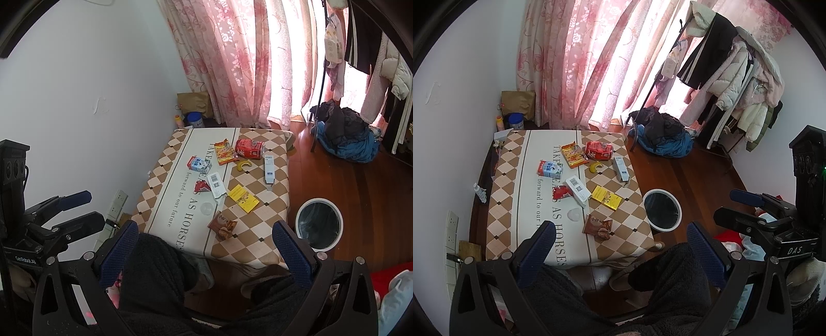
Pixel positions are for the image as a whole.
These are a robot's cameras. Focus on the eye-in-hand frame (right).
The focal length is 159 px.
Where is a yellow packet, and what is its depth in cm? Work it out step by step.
Position in the image: (606, 197)
Edges: (593, 190), (619, 205)
Span in the image = √((619 − 593)² + (205 − 190)²) = 30 px
Physical span ≈ 10.5 cm
Distance from the camera = focal length × physical span / span in the image = 159 × 10.5 / 30 = 55.6 cm
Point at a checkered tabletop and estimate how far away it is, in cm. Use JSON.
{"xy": [511, 181], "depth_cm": 48.3}
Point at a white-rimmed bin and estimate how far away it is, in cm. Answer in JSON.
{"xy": [662, 212], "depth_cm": 95.9}
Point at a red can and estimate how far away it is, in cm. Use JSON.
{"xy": [598, 150], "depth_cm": 62.1}
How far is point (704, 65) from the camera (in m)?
0.88
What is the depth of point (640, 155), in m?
1.45
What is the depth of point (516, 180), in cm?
49.2
